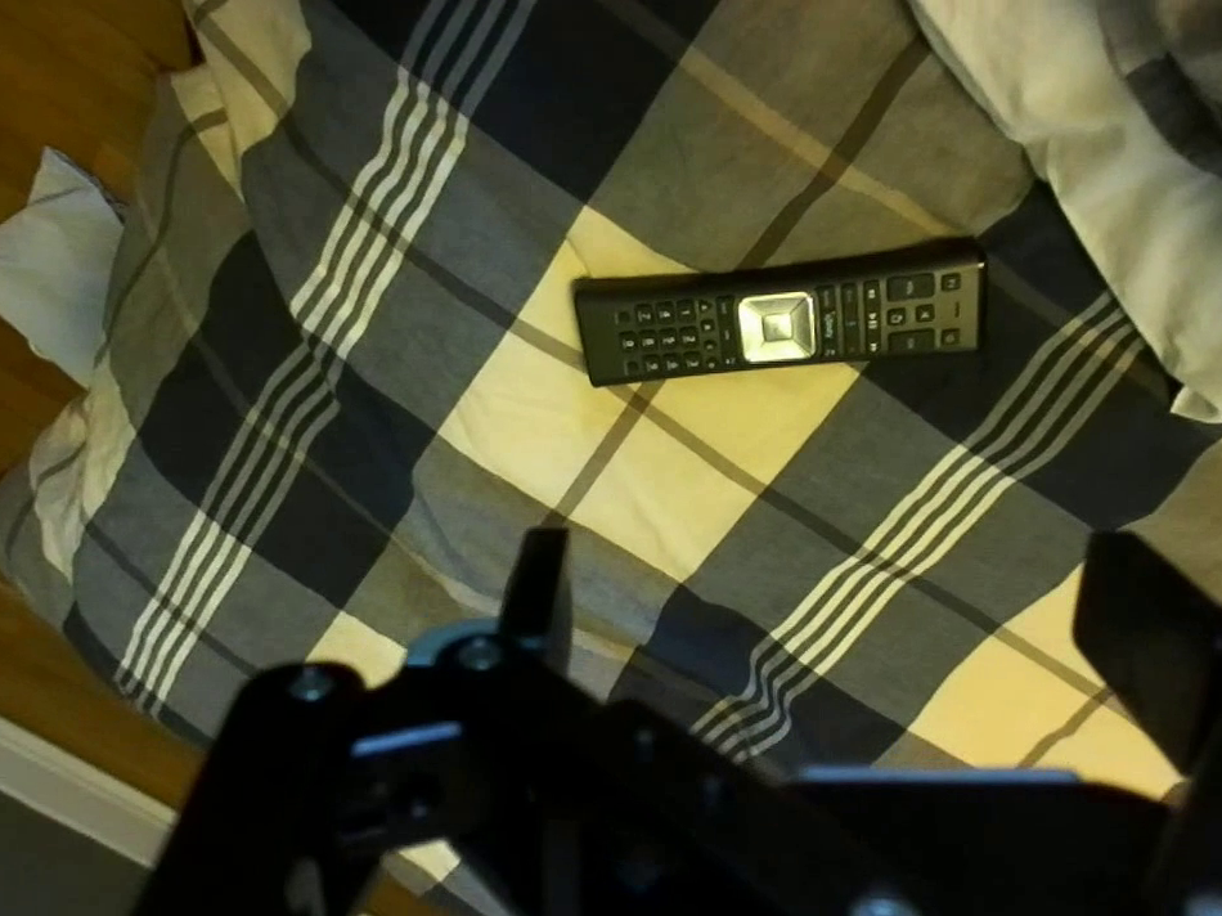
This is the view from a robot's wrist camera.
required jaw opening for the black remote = 2 inches
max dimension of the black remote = 7 inches
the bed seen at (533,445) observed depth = 20 inches
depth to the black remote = 18 inches
